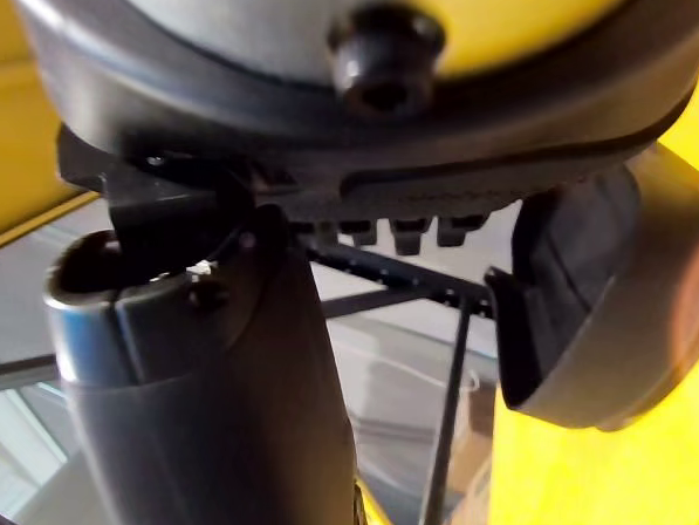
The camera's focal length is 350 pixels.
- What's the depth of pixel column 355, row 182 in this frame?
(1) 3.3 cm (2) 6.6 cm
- 2
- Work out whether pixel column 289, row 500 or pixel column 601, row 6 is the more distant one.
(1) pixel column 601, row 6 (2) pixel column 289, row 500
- 2
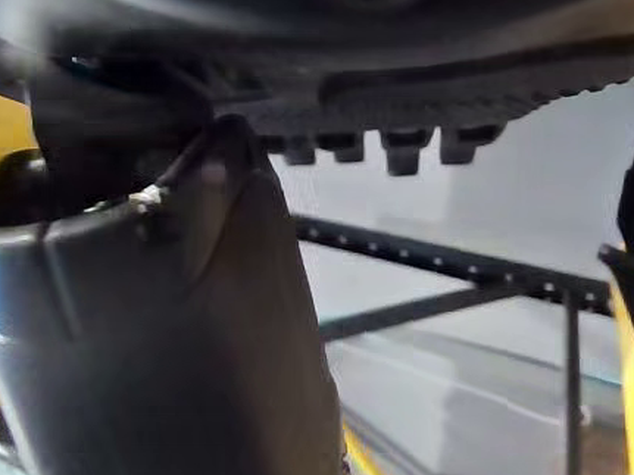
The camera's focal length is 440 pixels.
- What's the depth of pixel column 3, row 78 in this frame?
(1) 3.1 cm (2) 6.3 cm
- 2
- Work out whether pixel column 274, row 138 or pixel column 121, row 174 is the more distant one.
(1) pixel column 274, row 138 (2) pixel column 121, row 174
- 1
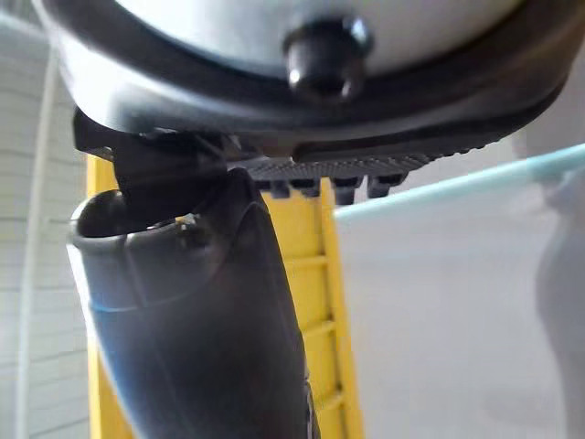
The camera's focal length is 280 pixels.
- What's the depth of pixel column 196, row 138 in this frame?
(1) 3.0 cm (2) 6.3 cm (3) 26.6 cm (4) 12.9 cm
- 2
